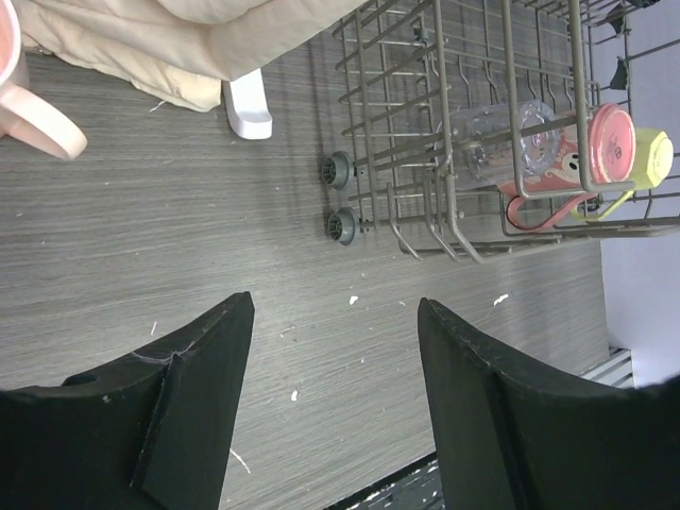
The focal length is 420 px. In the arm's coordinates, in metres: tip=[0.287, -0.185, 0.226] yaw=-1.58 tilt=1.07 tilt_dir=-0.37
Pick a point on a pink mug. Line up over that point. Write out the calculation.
Pink mug: pixel (29, 119)
Where the gripper would land: (189, 294)
Gap right in the image ≈ -0.103 m
Gap up in the image ≈ 0.089 m
Image right, in the arm's axes = (cos(yaw), sin(yaw)) = (cos(-1.58), sin(-1.58)) = (-0.009, -1.000)
Image up, in the arm's axes = (-sin(yaw), cos(yaw)) = (1.000, -0.009)
Move = gap right · image right + gap up · image up = -0.103 · (-0.009, -1.000) + 0.089 · (1.000, -0.009) = (0.090, 0.102) m
New position = tip + move = (0.287, -0.185) + (0.090, 0.102) = (0.377, -0.083) m
Length of the move = √(0.090² + 0.102²) = 0.136 m
Lined up before the move (within 0.02 m)? 0.136 ≥ 0.02, so no
